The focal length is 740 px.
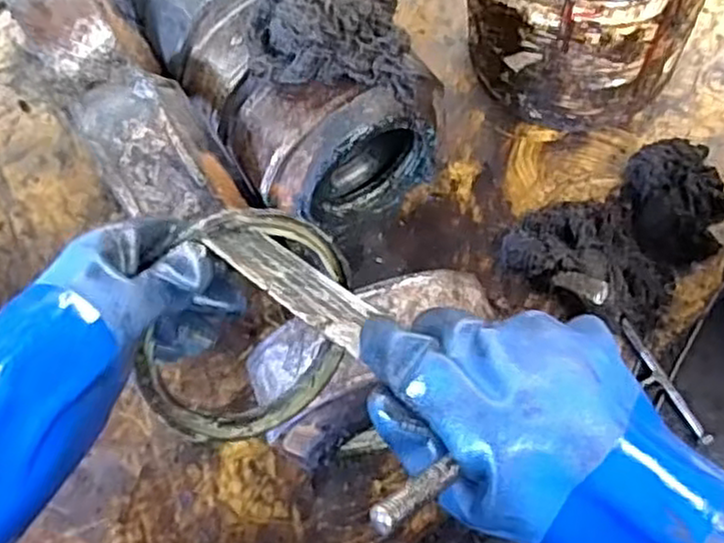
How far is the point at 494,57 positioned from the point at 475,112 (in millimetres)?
100

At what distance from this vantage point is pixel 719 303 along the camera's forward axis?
0.831 meters

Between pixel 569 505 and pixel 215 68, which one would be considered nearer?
pixel 569 505

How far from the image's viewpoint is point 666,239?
0.847m

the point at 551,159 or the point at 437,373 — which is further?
the point at 551,159

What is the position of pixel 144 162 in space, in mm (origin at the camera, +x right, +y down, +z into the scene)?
(-208, -106, 726)

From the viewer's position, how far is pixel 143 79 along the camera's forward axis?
2.495ft

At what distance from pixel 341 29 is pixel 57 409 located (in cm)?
44.6

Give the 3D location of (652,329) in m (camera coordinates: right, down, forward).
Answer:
(0.339, 0.067, 0.835)

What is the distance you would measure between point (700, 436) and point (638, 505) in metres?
0.576

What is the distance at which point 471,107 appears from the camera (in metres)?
0.975

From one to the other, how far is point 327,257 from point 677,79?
661 millimetres

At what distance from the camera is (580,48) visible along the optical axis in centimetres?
77.6

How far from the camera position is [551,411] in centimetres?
28.6

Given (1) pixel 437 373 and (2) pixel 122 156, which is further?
(2) pixel 122 156

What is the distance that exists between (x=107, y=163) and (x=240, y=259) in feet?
1.102

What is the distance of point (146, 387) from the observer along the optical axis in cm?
48.8

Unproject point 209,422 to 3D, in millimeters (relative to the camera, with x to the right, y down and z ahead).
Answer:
(-101, 101, 512)

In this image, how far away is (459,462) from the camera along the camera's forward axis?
0.300 meters

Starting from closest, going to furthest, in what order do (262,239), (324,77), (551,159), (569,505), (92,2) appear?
1. (569,505)
2. (262,239)
3. (324,77)
4. (92,2)
5. (551,159)

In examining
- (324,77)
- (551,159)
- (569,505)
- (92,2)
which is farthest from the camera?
(551,159)

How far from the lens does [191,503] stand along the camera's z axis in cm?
83.6

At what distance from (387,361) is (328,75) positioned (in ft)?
1.457
